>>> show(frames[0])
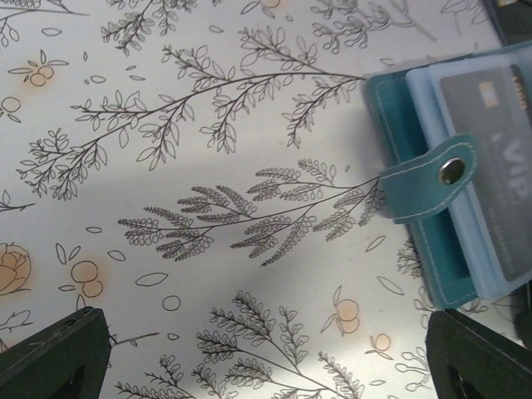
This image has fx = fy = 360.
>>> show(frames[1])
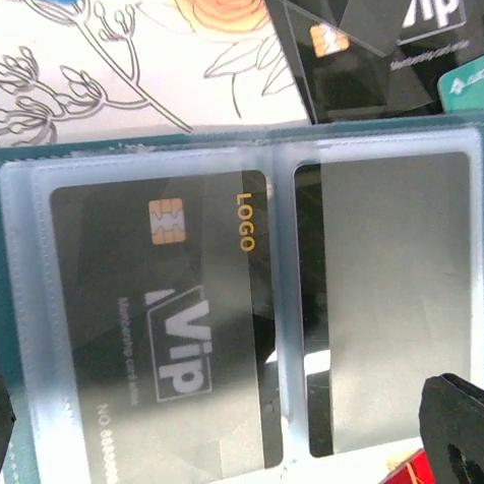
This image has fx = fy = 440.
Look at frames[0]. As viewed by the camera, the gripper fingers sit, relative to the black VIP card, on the left.
